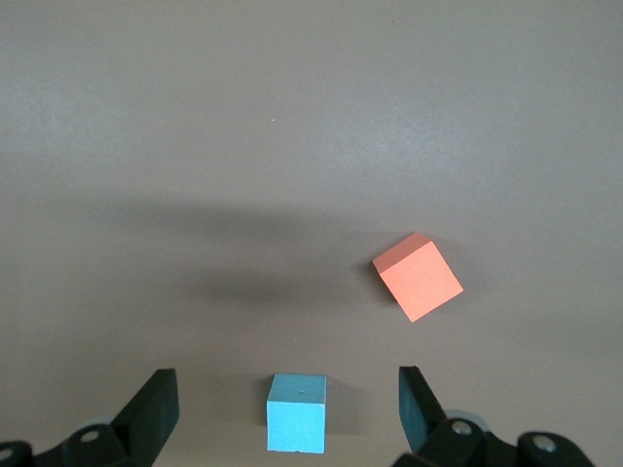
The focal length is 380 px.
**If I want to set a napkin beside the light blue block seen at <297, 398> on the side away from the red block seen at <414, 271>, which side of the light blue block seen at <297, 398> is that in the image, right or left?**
left

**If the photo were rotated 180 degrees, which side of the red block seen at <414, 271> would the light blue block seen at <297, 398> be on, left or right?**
right

